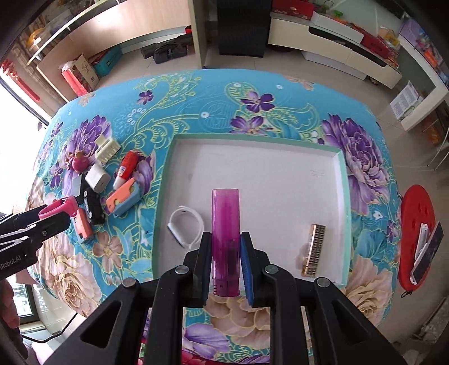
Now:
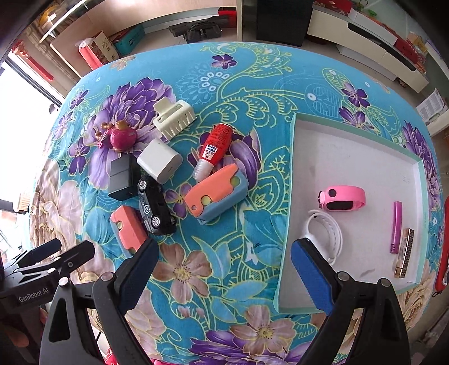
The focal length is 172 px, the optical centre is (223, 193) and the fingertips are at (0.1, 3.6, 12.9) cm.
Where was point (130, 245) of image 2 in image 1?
[80, 232]
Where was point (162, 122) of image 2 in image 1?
[98, 152]
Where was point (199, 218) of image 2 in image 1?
[113, 213]
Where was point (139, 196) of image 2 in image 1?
[84, 201]
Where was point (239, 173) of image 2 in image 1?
[135, 183]
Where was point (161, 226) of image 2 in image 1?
[93, 218]
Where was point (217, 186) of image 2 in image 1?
[122, 193]
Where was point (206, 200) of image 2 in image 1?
[116, 202]
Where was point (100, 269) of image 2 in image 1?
[67, 253]
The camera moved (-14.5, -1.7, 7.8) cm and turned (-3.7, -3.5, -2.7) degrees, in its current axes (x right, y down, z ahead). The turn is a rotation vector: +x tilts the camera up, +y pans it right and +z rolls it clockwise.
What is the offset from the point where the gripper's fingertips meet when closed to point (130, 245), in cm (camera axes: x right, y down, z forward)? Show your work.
Same point in image 1: (80, 232)
Lens distortion: too large to triangulate
Estimated depth ~ 17.4 cm
Right of the camera ~ -10.9 cm
Down from the camera ~ 6.2 cm
From the fingertips = (right, down, depth) - fingertips = (-10.9, 6.2, 17.4) - (0.1, 3.6, 12.9) = (-11.0, 2.6, 4.5) cm
Between the fingers? no
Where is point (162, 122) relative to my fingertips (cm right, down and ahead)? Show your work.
Same point in image 1: (98, 152)
Lens distortion: too large to triangulate
Estimated depth ~ 19.1 cm
Right of the camera ~ -7.6 cm
Down from the camera ~ -8.8 cm
From the fingertips = (right, down, depth) - fingertips = (-7.6, -8.8, 19.1) - (0.1, 3.6, 12.9) = (-7.7, -12.4, 6.2) cm
Between the fingers? no
